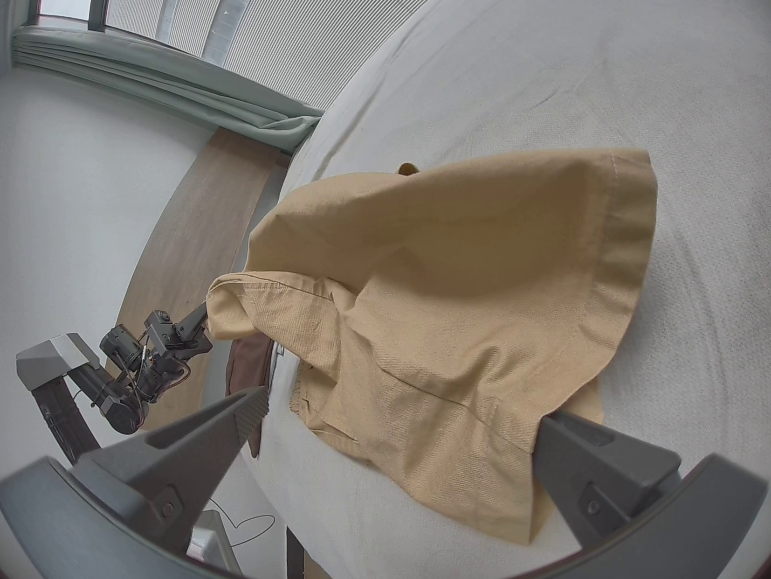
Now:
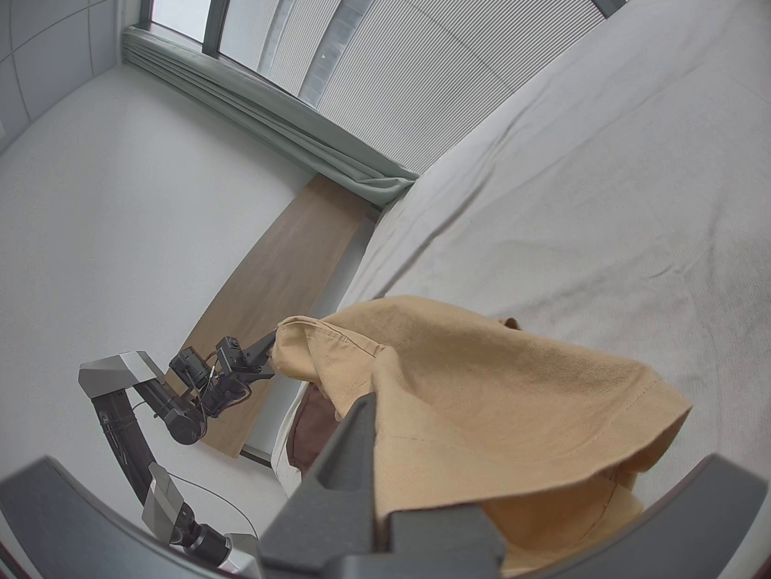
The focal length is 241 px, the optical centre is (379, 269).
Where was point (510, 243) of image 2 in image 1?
[394, 131]
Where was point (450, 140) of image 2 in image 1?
[353, 69]
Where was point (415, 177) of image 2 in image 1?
[320, 113]
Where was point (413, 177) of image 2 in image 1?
[319, 113]
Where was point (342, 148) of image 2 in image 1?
[239, 94]
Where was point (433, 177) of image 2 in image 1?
[336, 107]
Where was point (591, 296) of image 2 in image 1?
[472, 144]
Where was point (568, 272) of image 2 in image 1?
[448, 132]
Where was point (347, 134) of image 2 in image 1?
[243, 79]
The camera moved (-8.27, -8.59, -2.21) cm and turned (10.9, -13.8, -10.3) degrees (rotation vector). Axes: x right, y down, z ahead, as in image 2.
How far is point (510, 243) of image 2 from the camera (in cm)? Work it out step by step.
Match in image 1: (394, 131)
Lens distortion: too large to triangulate
Depth by eye ≈ 37.6 cm
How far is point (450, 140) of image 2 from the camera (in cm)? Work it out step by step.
Match in image 1: (353, 69)
Lens distortion: too large to triangulate
Depth by eye ≈ 110.2 cm
